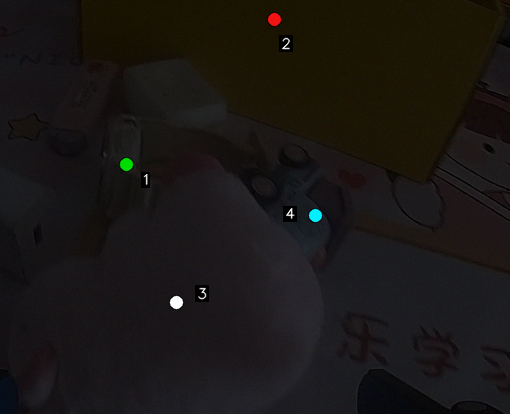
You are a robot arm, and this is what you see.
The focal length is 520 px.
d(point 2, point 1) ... 11.8 centimetres
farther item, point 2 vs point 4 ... point 2
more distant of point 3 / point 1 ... point 1
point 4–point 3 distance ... 9.8 centimetres
